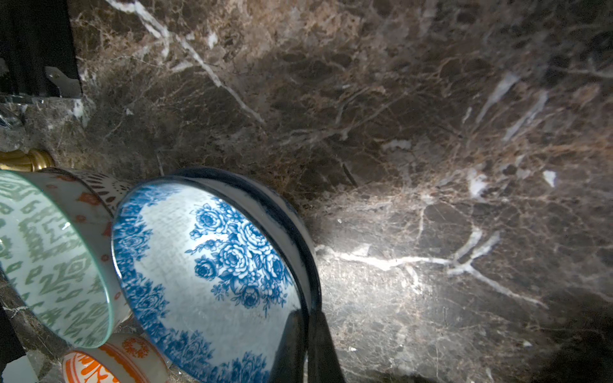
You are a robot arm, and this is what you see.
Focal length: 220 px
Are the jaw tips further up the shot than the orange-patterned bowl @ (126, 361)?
Yes.
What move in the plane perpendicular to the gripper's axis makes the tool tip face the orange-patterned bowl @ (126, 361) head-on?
16.7 cm to the left; 13.1 cm down.
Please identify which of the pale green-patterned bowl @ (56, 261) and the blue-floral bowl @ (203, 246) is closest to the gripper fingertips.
The blue-floral bowl.
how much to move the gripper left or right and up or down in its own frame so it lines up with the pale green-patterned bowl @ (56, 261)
20.0 cm to the left; 3.3 cm down.
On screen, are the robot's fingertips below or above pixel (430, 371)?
Above.
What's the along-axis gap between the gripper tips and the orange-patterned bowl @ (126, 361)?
5.2 cm.
